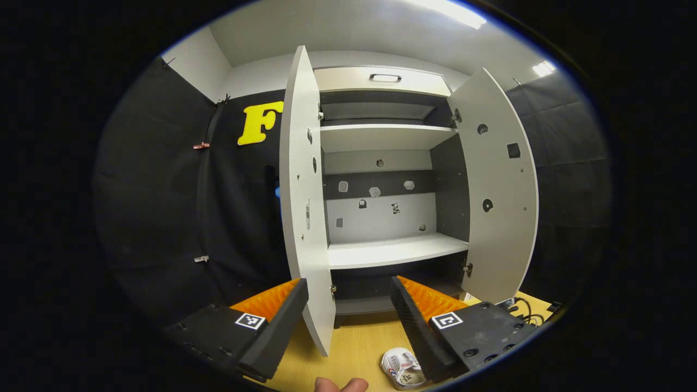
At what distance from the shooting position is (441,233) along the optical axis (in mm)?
686

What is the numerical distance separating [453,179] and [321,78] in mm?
651

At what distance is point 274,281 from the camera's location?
2.720 ft

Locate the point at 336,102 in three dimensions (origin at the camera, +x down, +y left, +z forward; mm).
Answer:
(-413, 44, 573)

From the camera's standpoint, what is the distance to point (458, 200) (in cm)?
55.2

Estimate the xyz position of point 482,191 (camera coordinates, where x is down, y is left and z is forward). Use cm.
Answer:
(-2.2, -39.5, 40.1)

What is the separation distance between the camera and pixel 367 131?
537 mm

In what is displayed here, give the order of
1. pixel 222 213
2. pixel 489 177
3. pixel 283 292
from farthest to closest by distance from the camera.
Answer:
pixel 222 213, pixel 489 177, pixel 283 292

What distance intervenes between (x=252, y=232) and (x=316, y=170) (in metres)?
0.67

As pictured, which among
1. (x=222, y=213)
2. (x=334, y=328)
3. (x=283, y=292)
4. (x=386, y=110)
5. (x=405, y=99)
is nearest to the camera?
(x=283, y=292)

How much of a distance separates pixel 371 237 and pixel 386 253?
0.716 feet

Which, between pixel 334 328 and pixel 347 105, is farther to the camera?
pixel 347 105

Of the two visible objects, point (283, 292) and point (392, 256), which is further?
point (392, 256)

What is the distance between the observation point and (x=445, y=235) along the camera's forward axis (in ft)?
2.12

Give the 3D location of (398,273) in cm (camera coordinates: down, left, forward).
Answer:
(38.0, -22.8, 68.7)

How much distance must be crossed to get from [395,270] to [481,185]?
1.800 ft

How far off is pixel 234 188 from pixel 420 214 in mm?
972

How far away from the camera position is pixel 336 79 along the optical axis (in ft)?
1.57

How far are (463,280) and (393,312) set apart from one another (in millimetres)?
308

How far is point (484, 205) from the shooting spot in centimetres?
38.8

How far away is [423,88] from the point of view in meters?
0.47

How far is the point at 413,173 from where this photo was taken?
763 millimetres

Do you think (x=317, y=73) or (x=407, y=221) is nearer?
(x=317, y=73)
